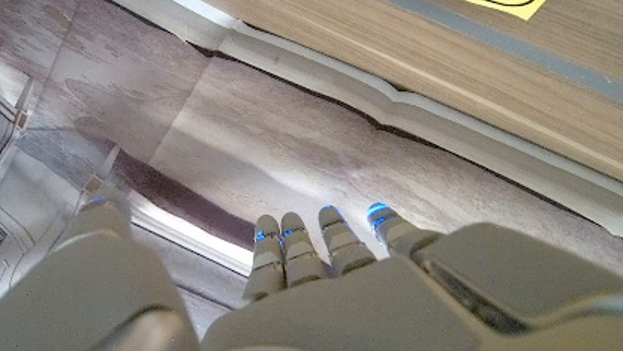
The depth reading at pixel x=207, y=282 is 396 mm.
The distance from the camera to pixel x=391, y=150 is 384 mm.
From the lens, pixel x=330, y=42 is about 394 mm away.
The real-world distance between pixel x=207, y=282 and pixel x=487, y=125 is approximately 361 mm.
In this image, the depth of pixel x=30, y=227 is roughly 398 mm.
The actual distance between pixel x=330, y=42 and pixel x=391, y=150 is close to 131 mm.
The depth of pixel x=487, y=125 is 408 mm.
